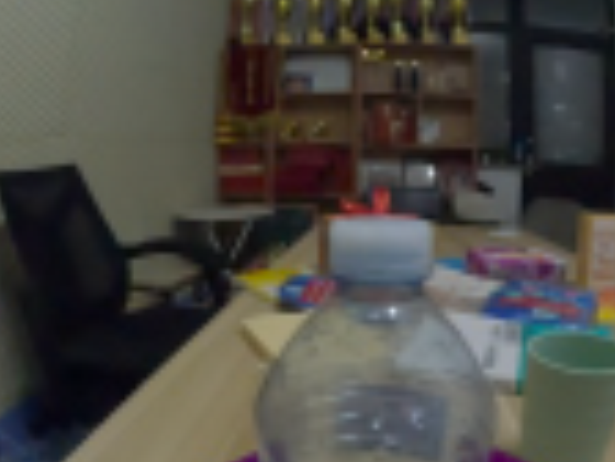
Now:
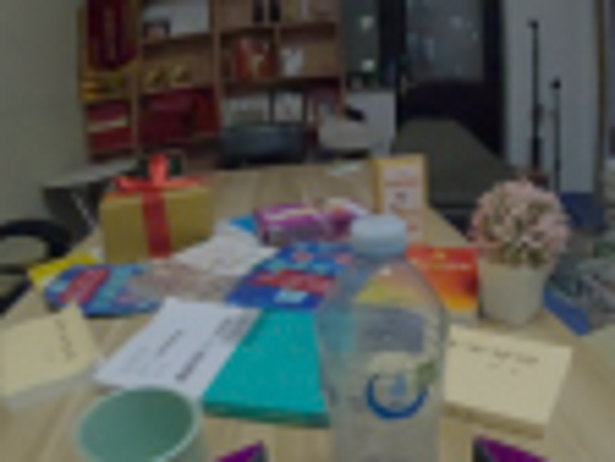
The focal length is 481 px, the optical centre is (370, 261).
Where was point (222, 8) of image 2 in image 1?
[364, 70]
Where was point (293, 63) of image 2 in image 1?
[429, 132]
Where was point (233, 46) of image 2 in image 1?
[373, 109]
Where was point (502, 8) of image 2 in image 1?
out of view
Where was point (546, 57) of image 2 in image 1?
out of view
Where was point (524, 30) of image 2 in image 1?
out of view
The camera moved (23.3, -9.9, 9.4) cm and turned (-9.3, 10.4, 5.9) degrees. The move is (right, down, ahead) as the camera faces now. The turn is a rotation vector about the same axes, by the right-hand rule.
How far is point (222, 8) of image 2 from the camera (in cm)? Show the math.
Match in image 1: (364, 70)
Lens distortion: too large to triangulate
Depth ≈ 286.9 cm
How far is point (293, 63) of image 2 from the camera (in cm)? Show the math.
Match in image 1: (429, 132)
Lens distortion: too large to triangulate
Depth ≈ 304.0 cm
